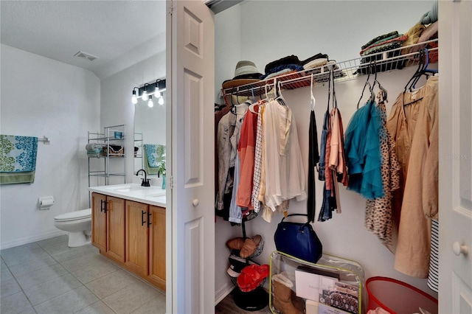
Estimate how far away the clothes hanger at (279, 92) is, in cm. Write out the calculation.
Edge pixels: (277, 81), (285, 105)
True size across the line of sight: about 18.4 cm
Size in pixels = sqrt((285 - 277)^2 + (105 - 81)^2) = 25 px
Focal length: about 190 px
Distance = focal length * true size / size in pixels = 190 * 18.4 / 25 = 139.8 cm
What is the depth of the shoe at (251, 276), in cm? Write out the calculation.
Edge pixels: (239, 288), (268, 265)
True size across the line of sight: about 30.3 cm
Size in pixels = sqrt((268 - 239)^2 + (288 - 265)^2) = 37 px
Distance = focal length * true size / size in pixels = 190 * 30.3 / 37 = 155.6 cm
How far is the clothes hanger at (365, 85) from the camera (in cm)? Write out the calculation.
Edge pixels: (371, 63), (357, 109)
True size across the line of sight: about 33.0 cm
Size in pixels = sqrt((371 - 357)^2 + (109 - 63)^2) = 48 px
Distance = focal length * true size / size in pixels = 190 * 33.0 / 48 = 130.6 cm
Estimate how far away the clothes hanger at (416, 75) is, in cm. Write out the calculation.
Edge pixels: (426, 48), (407, 92)
True size across the line of sight: about 27.4 cm
Size in pixels = sqrt((426 - 407)^2 + (92 - 48)^2) = 48 px
Distance = focal length * true size / size in pixels = 190 * 27.4 / 48 = 108.5 cm
